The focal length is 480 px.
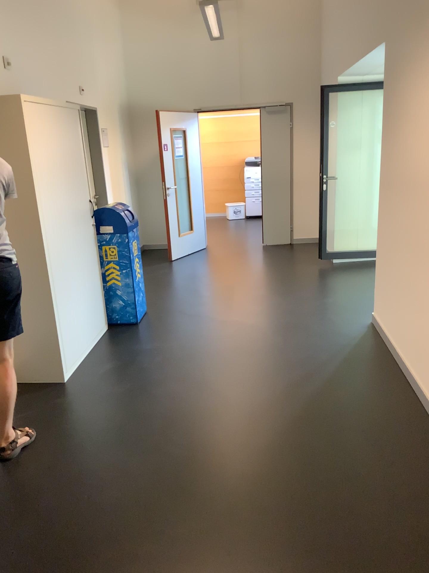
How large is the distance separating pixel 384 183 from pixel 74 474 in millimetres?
2710

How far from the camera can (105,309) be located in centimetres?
427

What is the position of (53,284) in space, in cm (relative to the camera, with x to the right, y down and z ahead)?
(-108, 0, 317)

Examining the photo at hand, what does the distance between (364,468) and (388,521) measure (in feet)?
1.11

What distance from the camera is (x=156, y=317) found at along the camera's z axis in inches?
177

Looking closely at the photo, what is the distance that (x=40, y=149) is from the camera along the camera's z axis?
305 centimetres

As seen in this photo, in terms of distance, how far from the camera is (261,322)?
4199 mm

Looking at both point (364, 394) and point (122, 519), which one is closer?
point (122, 519)

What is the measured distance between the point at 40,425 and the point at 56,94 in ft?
10.2

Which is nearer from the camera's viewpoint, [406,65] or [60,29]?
[406,65]

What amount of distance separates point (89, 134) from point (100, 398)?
214 centimetres

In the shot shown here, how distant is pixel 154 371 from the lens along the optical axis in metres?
3.42

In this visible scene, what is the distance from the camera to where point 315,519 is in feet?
6.60

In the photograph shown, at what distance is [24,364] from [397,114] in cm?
298

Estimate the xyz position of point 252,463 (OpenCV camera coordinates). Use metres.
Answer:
(0.19, 0.89, 2.38)

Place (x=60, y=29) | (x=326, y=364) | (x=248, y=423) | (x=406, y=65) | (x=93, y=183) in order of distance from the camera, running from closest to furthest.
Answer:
(x=248, y=423), (x=406, y=65), (x=326, y=364), (x=93, y=183), (x=60, y=29)

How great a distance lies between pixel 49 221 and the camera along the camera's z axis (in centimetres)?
314

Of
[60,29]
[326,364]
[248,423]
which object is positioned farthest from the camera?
[60,29]

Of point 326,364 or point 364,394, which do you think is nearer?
point 364,394

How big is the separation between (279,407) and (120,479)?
40.3 inches

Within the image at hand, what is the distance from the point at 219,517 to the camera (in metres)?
2.06

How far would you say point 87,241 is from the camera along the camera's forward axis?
394cm

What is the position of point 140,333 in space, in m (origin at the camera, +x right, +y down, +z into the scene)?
(-0.65, 0.42, 4.15)
